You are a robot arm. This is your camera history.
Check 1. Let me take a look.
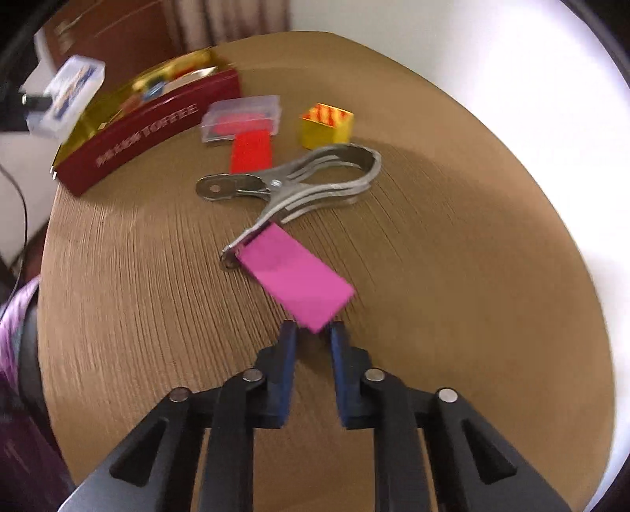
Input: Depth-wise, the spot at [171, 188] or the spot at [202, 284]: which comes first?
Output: the spot at [202, 284]
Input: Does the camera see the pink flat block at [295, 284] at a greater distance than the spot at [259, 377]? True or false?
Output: true
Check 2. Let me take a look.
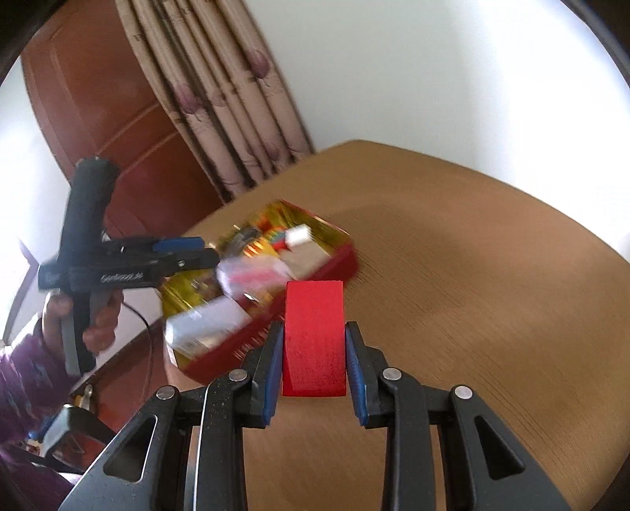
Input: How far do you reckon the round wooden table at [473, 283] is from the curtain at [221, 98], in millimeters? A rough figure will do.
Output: 919 millimeters
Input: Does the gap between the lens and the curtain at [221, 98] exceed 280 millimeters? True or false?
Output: true
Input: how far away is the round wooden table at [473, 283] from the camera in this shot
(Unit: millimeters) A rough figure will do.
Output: 245 millimeters
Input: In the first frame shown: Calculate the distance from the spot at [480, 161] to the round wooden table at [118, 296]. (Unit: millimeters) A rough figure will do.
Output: 403 millimeters
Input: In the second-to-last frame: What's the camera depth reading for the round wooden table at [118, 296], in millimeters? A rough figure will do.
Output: 151 millimeters
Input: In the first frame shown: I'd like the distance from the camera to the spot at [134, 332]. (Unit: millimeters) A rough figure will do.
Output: 142 millimeters
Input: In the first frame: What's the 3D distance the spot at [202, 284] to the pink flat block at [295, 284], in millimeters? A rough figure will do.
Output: 70 millimeters
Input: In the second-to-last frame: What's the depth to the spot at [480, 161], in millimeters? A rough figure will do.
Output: 222 millimeters
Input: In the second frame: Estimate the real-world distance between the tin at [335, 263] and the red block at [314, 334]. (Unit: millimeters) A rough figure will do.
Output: 163 millimeters
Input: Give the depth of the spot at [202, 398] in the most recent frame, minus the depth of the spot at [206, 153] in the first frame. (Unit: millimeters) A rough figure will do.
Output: -133 millimeters
